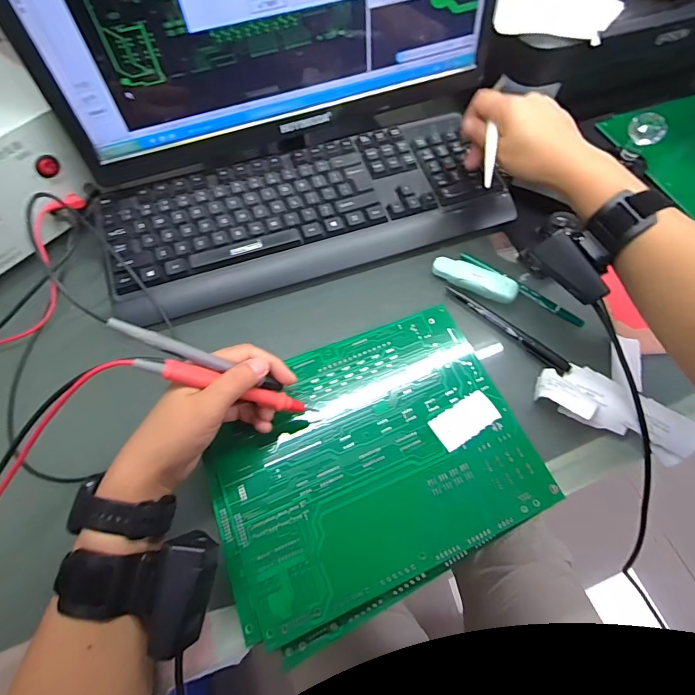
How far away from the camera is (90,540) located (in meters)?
0.266

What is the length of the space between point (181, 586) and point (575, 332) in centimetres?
40.1

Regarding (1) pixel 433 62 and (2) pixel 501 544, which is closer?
(1) pixel 433 62

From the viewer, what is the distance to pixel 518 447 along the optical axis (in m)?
0.352

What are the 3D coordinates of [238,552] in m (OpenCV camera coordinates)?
(-0.081, 0.153, 0.311)

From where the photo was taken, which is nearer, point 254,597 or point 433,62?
point 254,597

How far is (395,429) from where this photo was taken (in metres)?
0.358

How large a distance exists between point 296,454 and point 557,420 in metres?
0.238

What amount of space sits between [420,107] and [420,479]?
54.4cm

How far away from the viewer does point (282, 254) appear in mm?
431

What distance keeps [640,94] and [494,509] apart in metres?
0.568

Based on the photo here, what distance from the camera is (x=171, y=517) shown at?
307mm

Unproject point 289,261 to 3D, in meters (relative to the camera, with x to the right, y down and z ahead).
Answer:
(-0.060, -0.090, 0.433)

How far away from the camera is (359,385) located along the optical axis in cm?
37.7

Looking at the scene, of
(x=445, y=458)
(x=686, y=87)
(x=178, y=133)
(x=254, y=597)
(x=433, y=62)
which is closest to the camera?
(x=254, y=597)

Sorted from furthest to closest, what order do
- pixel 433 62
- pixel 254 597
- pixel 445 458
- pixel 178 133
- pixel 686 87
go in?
pixel 686 87, pixel 433 62, pixel 178 133, pixel 445 458, pixel 254 597

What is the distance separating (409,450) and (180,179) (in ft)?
1.217

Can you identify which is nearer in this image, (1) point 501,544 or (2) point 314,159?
(2) point 314,159

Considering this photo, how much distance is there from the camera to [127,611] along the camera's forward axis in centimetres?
26.4

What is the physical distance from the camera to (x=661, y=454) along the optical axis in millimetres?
360

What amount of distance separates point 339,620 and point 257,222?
1.203 ft

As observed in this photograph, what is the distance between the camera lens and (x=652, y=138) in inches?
18.14

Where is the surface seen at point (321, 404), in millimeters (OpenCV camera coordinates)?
(-23, 50, 366)
